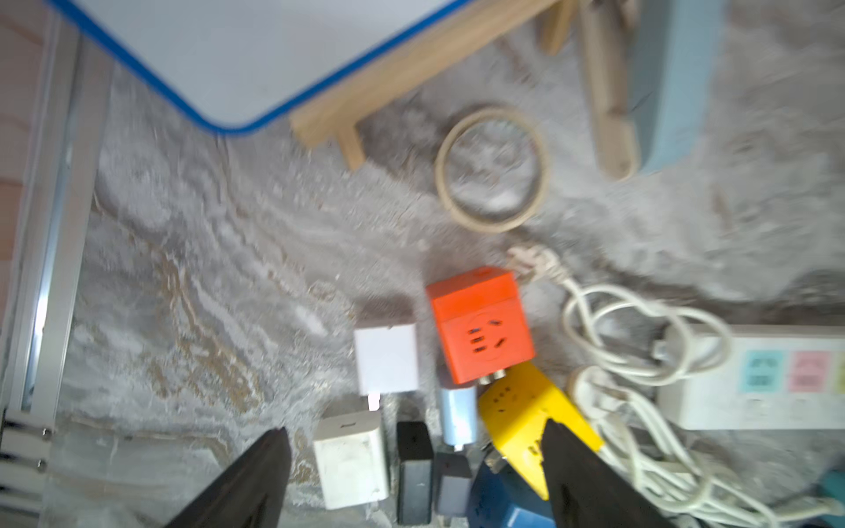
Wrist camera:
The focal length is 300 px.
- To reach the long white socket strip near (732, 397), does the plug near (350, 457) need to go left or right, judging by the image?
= right
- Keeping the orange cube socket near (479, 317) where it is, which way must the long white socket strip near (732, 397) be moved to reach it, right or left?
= left
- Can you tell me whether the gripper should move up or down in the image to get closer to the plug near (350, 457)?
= down
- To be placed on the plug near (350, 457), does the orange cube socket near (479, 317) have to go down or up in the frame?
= down
